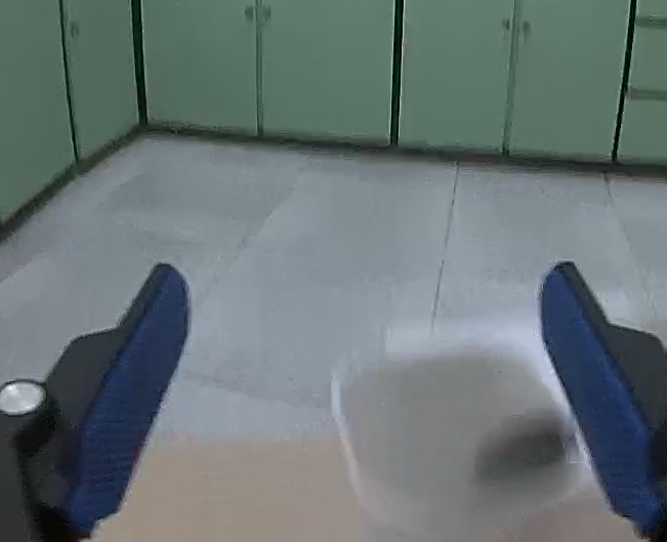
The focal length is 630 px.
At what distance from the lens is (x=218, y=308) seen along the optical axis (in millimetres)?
1320

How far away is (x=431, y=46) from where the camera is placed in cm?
182.9

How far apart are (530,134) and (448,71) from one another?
33.5 centimetres

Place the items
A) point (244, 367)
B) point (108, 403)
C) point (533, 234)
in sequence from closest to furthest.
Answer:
point (108, 403)
point (244, 367)
point (533, 234)

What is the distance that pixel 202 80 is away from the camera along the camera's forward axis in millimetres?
2082

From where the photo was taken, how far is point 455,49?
1.82 meters

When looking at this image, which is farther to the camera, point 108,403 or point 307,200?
point 307,200

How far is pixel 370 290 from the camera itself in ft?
4.55

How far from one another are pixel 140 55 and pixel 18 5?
0.71 metres

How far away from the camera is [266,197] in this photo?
1.80 m

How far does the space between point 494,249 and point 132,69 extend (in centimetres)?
139.6

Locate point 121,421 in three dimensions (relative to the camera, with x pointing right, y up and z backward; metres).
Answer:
(-0.034, -0.026, -0.098)

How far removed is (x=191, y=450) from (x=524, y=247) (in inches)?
52.61

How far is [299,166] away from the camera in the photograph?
2006 millimetres

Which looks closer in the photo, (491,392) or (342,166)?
(491,392)

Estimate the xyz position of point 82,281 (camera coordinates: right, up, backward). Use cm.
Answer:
(-57.8, -4.5, -138.5)

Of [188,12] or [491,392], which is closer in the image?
[491,392]

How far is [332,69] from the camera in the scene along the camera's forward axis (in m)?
1.95

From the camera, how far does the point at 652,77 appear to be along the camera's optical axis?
170.2 centimetres

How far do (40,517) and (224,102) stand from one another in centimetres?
214.9

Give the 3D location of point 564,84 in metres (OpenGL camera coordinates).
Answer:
(0.714, 0.554, -1.786)

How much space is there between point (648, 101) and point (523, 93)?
1.344ft

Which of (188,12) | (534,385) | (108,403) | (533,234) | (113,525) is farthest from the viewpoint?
(188,12)
